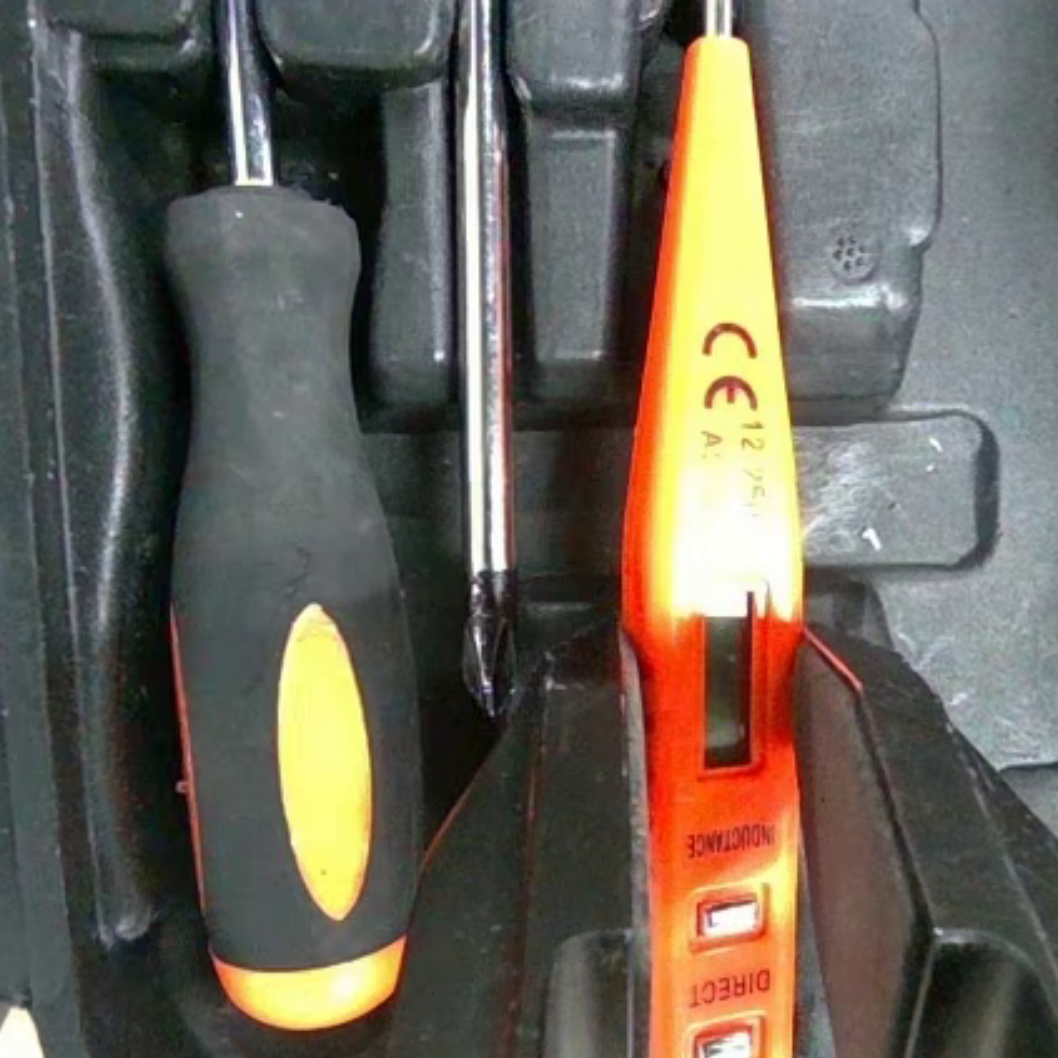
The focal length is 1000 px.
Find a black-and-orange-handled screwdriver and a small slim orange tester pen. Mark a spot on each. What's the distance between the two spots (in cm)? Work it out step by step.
Black-and-orange-handled screwdriver: at (282, 650), depth ~ 9.2 cm
Small slim orange tester pen: at (715, 505), depth ~ 9.2 cm
Gap across the image ~ 4.2 cm
Depth gap = 9.2 - 9.2 = 0.0 cm
Total distance = sqrt(gap across the image**2 + depth gap**2) = sqrt(4.2**2 + 0.0**2) = 4.2 cm
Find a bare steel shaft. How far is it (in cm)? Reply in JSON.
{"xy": [485, 379], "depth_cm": 9.7}
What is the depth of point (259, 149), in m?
0.09
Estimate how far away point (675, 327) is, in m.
0.09
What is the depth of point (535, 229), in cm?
9.8
